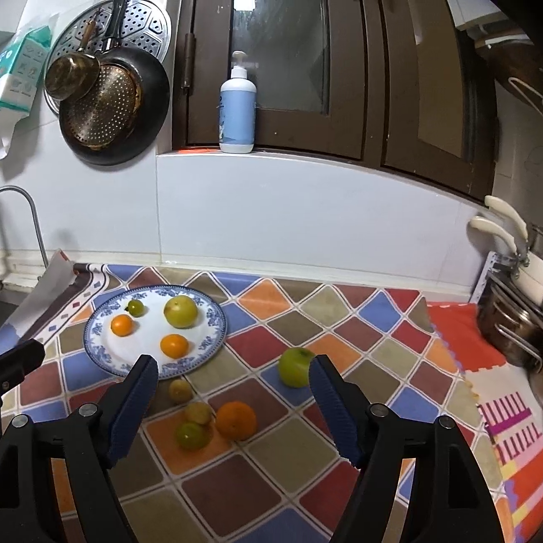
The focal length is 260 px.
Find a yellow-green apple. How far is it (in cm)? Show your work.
Position in the image: (180, 312)
Opposite edges: (172, 297), (190, 327)
Span in the image = √((190 - 172)² + (327 - 297)²) = 35 px
Real span ≈ 5.0 cm
Distance = focal length · real span / span in the image = 260 · 5.0 / 35 = 37.1 cm
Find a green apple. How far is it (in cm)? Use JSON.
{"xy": [294, 367], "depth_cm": 27.4}
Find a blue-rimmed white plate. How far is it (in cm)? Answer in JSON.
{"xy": [96, 338], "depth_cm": 33.3}
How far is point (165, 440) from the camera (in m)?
0.222
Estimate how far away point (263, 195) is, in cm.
40.0
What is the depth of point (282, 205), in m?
0.405
